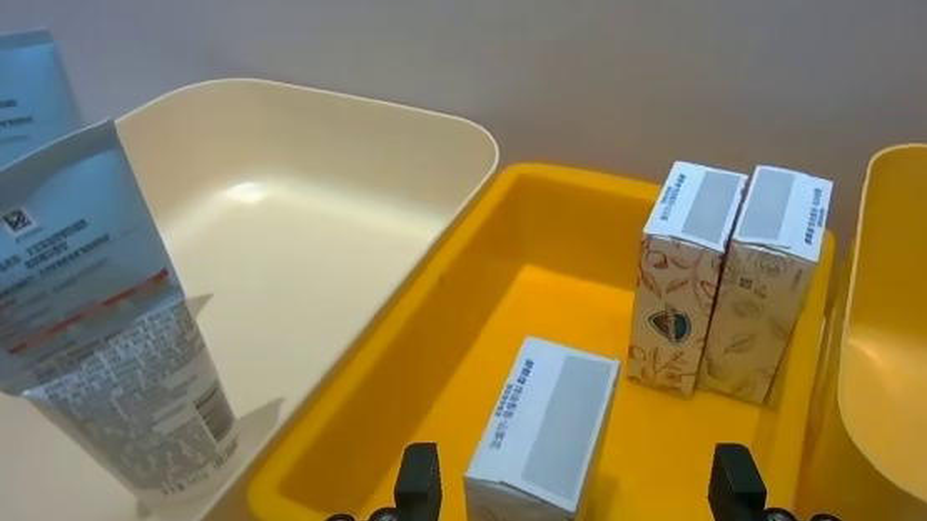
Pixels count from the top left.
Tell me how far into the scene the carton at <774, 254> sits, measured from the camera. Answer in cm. 26.7 centimeters
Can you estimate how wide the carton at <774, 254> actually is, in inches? 1.3 inches
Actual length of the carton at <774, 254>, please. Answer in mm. 112 millimeters
